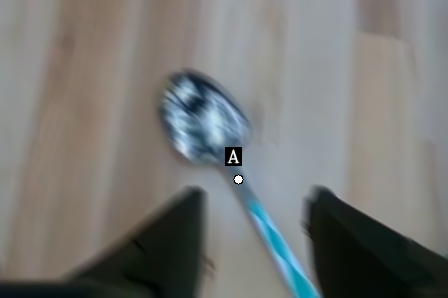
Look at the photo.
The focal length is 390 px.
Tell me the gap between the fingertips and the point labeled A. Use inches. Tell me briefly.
Estimated at 3.9 inches.

